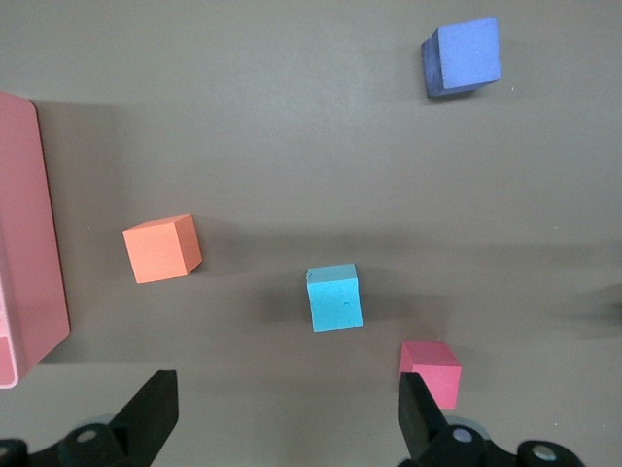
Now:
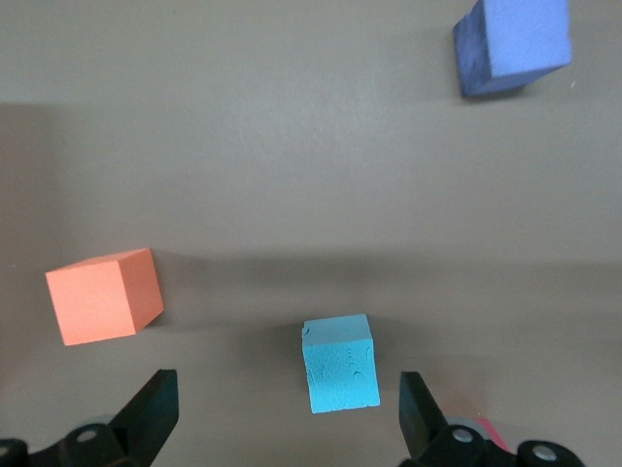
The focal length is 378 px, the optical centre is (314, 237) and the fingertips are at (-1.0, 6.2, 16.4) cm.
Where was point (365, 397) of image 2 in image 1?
[352, 320]
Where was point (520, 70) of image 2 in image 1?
[464, 83]
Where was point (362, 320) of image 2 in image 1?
[350, 267]
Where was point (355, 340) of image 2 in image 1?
[344, 279]
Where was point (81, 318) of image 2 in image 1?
[148, 264]
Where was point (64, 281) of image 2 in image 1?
[135, 237]
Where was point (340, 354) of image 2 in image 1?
[334, 289]
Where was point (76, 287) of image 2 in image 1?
[144, 241]
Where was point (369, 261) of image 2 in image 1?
[357, 224]
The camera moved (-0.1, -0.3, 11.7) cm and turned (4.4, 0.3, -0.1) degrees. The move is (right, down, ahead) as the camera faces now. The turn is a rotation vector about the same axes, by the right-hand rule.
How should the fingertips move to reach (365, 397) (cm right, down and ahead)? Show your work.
In image 1: (352, 320)
Lens distortion: small
Without the rotation = (352, 320) rotated by (-4.4, -0.3, 0.1) degrees = (351, 351)
Disparity in y = 351 - 397 = -46 px
Pixels from centre = 351 - 237 = 114 px
Depth = (focal length × move down - pixels from centre × move ahead) / disparity = (378 × (-0.3) - 114 × 11.7) / (-46) = (-113.4 - 1333.8) / (-46) = -1447.2 / (-46) = 31.5 cm
Right of the camera = (x - centre x) × depth / focal length = (365 - 314) × 31.5 / 378 = 4.2 cm
Down from the camera = (y - centre y) × depth / focal length = (397 - 237) × 31.5 / 378 = 13.3 cm
From the fingertips = (right, down, depth) - fingertips = (4.2, 13.3, 31.5) - (-1.0, 6.2, 16.4) = (5.2, 7.1, 15.1) cm
Would closing now pinch that exact spot? no
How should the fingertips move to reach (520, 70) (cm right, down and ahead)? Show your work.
In image 1: (464, 83)
Lens distortion: small
Without the rotation = (464, 83) rotated by (-4.4, -0.3, 0.1) degrees = (458, 116)
Disparity in x = 458 - 520 = -62 px
Pixels from centre = 458 - 314 = 144 px
Depth = (focal length × move right - pixels from centre × move ahead) / disparity = (378 × (-0.1) - 144 × 11.7) / (-62) = (-37.8 - 1684.8) / (-62) = -1722.6 / (-62) = 27.8 cm
Right of the camera ≈ 15.4 cm
Down from the camera ≈ -12.4 cm
From the fingertips = (right, down, depth) - fingertips = (15.4, -12.4, 27.8) - (-1.0, 6.2, 16.4) = (16.4, -18.6, 11.4) cm
Would closing now pinch that exact spot? no
